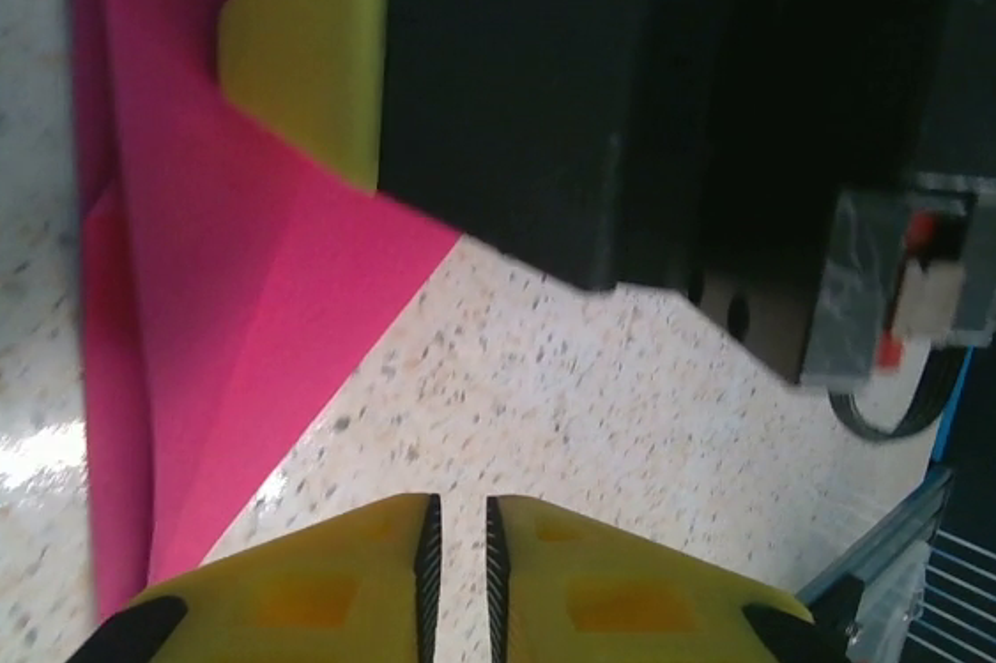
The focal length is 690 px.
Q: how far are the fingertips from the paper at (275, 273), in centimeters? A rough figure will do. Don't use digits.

six centimetres

